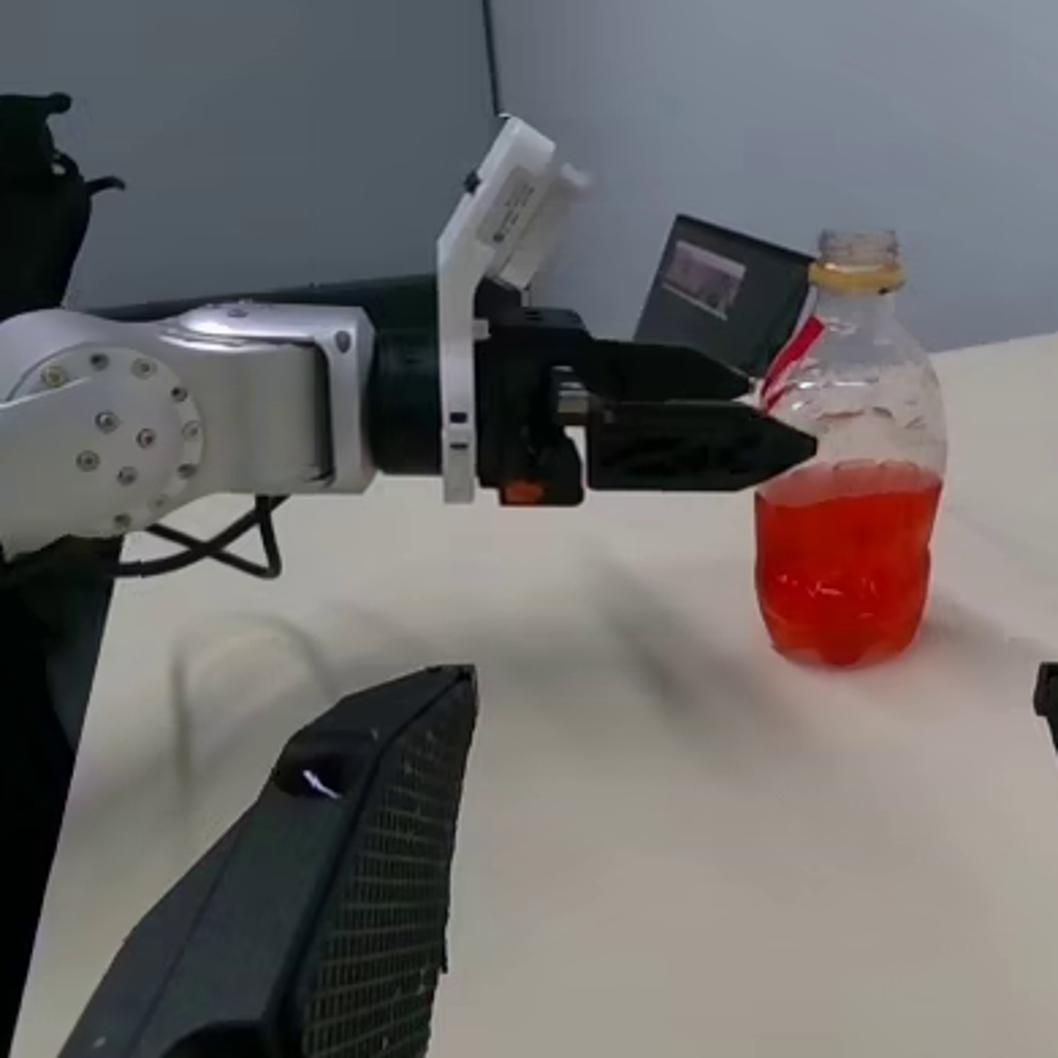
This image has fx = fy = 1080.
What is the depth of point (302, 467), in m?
0.34
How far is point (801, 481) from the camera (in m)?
0.37
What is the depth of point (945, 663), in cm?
40.7
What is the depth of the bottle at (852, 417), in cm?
38.6
